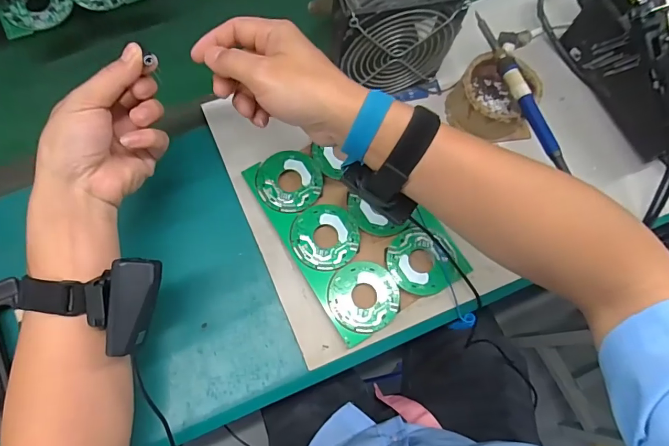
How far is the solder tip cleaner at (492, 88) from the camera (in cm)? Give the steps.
Opposite edges: (446, 96), (542, 96)
True size parallel to the image plane ≈ 10.6 cm
Size in pixels = 542 - 446 = 96 px
Focal length ≈ 410 px
Depth = focal length * true size / size in pixels = 410 * 10.6 / 96 = 45.3 cm
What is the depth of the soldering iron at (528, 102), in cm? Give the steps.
Opposite edges: (477, 11), (563, 172)
True size parallel to the image plane ≈ 19.1 cm
Size in pixels = sqrt((563 - 477)^2 + (172 - 11)^2) = 183 px
Depth = focal length * true size / size in pixels = 410 * 19.1 / 183 = 42.8 cm
